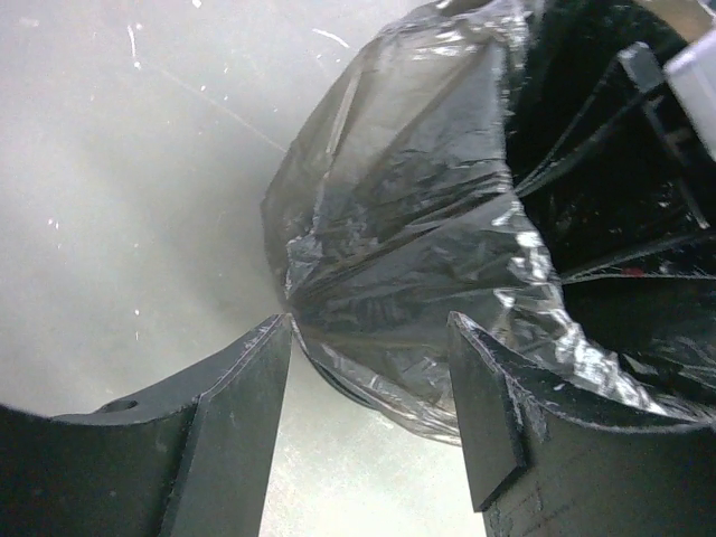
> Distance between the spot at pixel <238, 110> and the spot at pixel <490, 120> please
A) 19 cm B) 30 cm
B
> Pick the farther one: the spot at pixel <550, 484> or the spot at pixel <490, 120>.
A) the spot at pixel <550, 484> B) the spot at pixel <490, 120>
B
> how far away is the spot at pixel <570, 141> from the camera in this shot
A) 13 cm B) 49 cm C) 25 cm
C
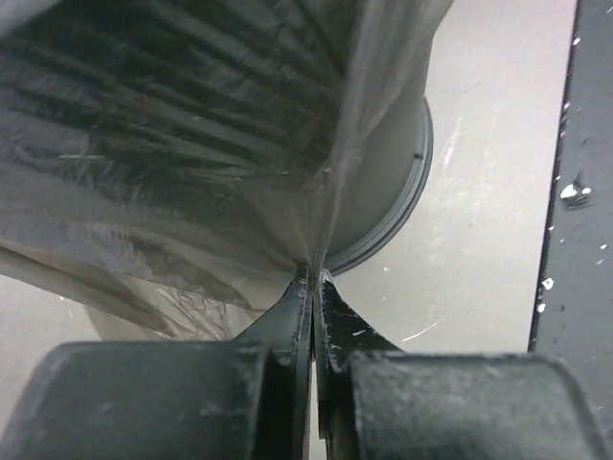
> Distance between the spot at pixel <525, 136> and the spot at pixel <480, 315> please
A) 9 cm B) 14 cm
B
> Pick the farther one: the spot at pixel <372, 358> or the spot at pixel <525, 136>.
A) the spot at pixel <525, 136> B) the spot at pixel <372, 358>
A
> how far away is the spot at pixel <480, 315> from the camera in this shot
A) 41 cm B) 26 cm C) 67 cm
B
